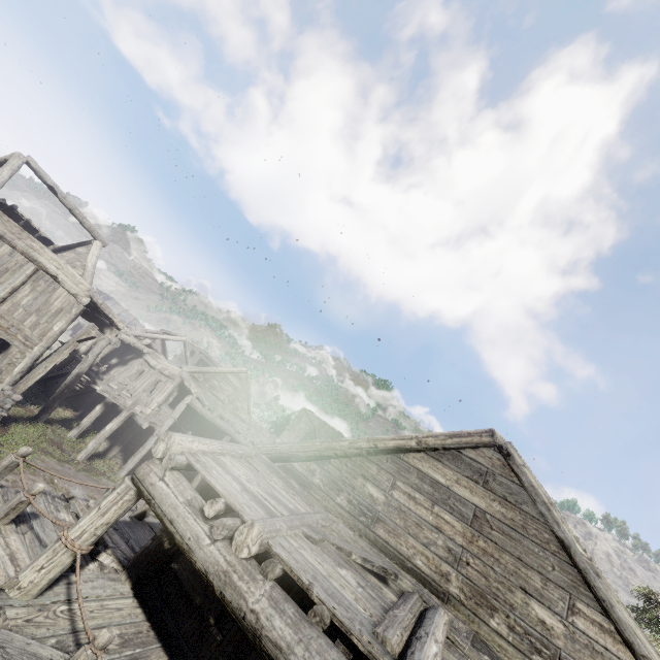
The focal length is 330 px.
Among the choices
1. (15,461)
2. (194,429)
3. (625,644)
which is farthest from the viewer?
(194,429)

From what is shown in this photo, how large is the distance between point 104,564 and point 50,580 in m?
1.85

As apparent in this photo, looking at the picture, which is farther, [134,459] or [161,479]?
[134,459]

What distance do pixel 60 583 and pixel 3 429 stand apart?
11.1m

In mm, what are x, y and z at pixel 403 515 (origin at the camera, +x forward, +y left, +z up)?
(6125, -1369, -3436)

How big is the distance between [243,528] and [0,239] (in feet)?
50.3

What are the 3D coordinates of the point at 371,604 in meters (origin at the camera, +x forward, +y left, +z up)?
(4.25, -0.54, -3.54)

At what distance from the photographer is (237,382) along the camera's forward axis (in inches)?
968

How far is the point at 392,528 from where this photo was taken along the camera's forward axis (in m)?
6.06

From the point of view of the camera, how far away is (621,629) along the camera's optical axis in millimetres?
4516

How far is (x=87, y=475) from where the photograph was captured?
1390 centimetres

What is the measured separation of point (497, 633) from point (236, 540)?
13.5ft

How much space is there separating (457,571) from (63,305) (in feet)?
57.5

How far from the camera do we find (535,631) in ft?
15.7

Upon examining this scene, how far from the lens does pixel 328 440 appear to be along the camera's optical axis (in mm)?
7309

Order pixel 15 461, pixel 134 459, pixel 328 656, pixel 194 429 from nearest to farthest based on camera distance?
pixel 328 656 < pixel 15 461 < pixel 134 459 < pixel 194 429

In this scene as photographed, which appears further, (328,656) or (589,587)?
(589,587)

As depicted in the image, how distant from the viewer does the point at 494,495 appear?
231 inches

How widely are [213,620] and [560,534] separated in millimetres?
5846

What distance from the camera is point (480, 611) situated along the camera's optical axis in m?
5.07

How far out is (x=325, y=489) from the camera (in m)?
6.82

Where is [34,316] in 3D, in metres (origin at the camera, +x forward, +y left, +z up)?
(13.98, 12.51, 0.59)

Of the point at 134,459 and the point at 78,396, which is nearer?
the point at 134,459
